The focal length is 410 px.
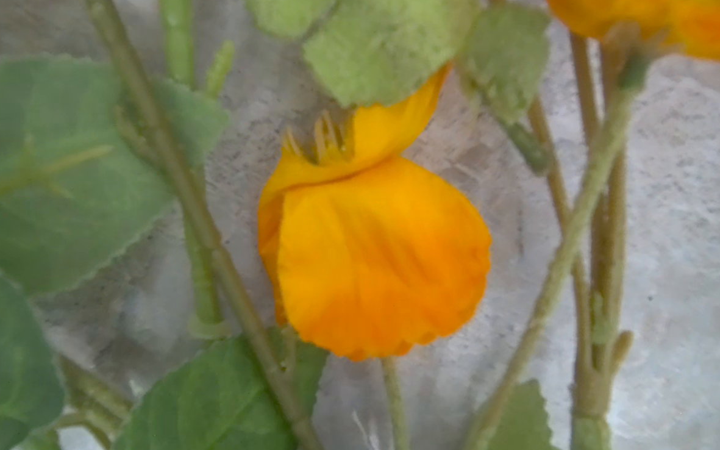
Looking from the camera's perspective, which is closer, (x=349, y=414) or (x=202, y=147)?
(x=202, y=147)

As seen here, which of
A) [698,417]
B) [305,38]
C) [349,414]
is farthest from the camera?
[698,417]

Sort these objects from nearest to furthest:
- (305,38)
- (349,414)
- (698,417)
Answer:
(305,38)
(349,414)
(698,417)

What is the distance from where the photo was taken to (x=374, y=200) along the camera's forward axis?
0.07 meters

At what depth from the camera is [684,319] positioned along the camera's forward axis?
11.7 centimetres

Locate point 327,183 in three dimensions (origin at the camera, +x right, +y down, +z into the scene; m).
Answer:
(-0.007, -0.007, 0.076)

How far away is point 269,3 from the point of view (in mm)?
71

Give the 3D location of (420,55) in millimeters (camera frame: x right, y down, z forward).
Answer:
(9, -26, 69)

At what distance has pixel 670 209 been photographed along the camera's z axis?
112 mm

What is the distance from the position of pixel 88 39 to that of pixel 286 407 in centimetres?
7.7

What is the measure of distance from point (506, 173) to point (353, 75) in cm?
4.9

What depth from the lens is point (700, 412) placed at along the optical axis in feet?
0.40

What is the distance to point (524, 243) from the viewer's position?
104 mm

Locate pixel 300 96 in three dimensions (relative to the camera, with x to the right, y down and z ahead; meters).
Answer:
(-0.013, -0.025, 0.089)

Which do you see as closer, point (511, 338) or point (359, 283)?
point (359, 283)

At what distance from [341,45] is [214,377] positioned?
2.33 inches

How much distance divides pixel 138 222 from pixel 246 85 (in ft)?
0.11

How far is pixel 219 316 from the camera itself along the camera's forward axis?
85mm

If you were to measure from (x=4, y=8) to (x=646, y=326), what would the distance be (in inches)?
6.39

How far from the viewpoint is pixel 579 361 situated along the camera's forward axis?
0.09 metres

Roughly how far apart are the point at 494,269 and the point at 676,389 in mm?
68

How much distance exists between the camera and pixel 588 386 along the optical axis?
0.295 ft

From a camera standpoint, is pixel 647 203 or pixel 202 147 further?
pixel 647 203
